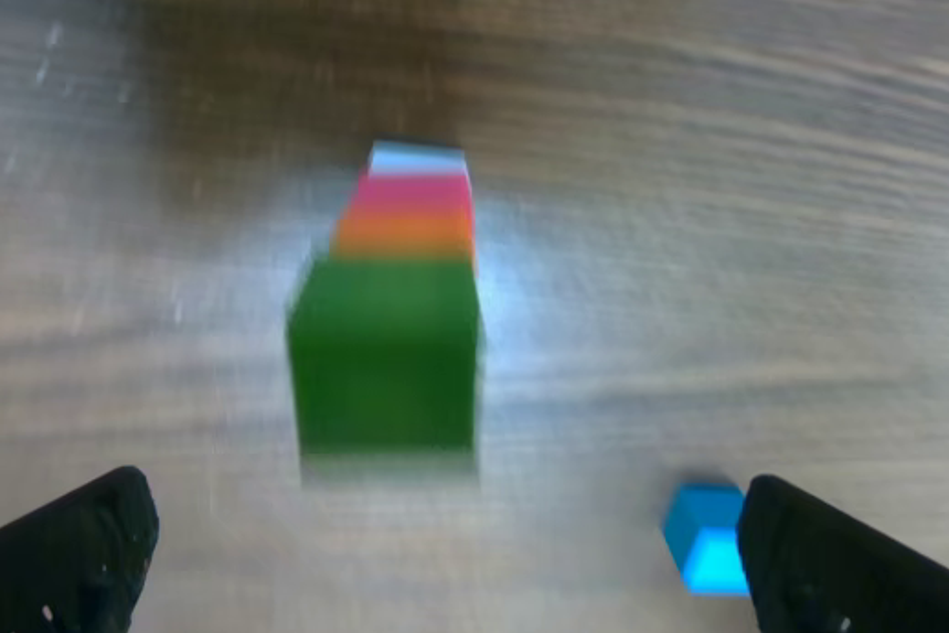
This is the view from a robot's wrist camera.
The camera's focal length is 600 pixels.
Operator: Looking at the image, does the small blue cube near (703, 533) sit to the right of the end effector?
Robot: yes
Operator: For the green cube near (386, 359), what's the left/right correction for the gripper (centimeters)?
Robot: left 0.8 centimeters
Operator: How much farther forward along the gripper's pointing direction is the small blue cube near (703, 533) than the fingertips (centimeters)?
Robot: ~7.9 centimeters
